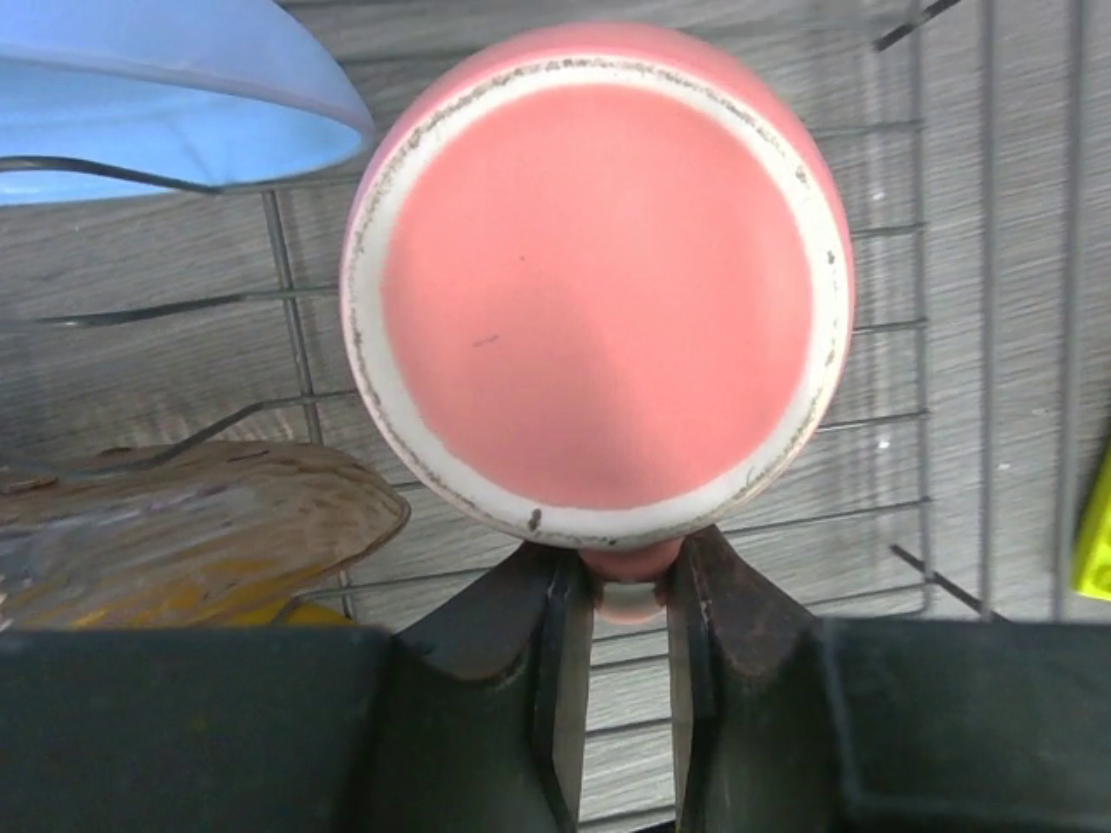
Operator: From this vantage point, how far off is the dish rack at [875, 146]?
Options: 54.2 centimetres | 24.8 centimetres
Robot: 24.8 centimetres
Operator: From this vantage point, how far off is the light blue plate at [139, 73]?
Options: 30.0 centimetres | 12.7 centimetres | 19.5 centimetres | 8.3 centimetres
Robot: 8.3 centimetres
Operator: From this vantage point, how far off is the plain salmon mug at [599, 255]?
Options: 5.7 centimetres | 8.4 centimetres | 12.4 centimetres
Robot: 8.4 centimetres
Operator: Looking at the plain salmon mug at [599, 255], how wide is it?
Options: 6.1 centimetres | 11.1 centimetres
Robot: 6.1 centimetres
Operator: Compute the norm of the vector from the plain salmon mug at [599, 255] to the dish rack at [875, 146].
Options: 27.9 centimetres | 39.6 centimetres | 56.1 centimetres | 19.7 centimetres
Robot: 19.7 centimetres
